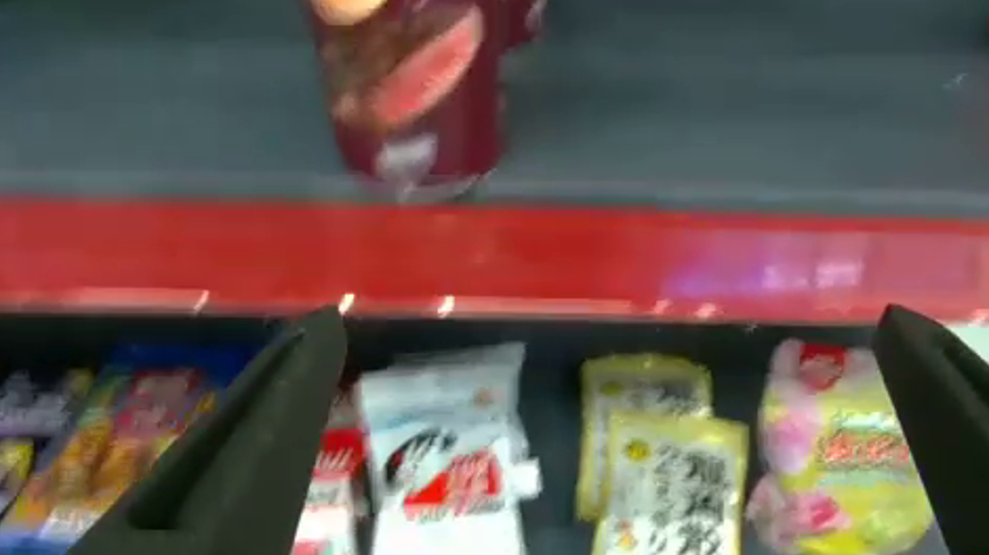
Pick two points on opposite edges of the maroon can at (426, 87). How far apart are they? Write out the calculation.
Actual size: about 5.9 cm
Endpoints: (327, 87), (499, 87)
Size in the image = 499 - 327 = 172 px
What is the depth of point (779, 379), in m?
0.536
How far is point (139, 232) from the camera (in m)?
0.255
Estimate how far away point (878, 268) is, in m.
0.270
